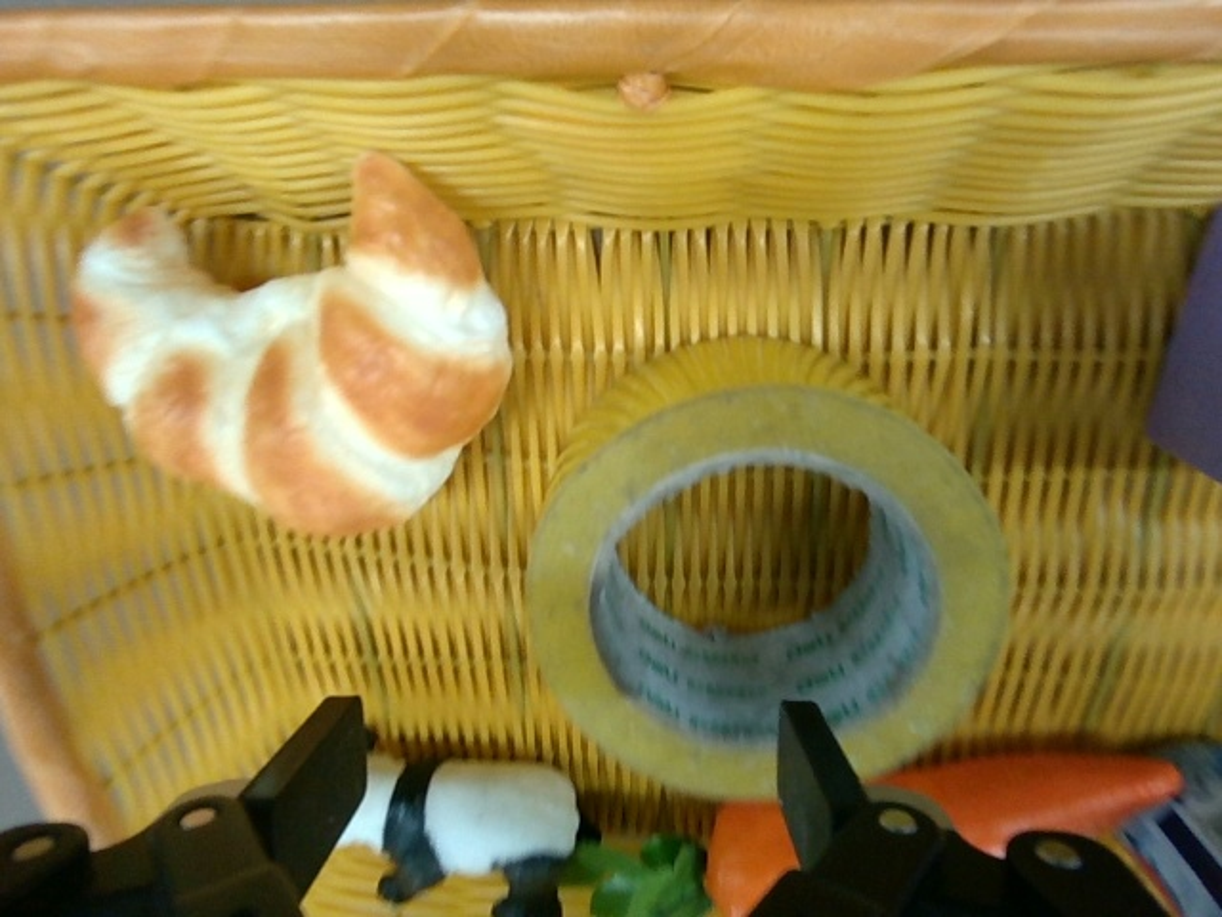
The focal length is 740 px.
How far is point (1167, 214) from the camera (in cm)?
17.8
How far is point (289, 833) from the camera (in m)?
0.118
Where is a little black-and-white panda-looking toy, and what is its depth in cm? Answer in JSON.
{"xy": [468, 820], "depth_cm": 22.7}
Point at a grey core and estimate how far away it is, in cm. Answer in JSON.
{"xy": [768, 562], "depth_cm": 22.2}
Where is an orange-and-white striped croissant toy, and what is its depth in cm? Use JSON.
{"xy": [296, 373], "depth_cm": 16.1}
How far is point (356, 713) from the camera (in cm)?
14.7
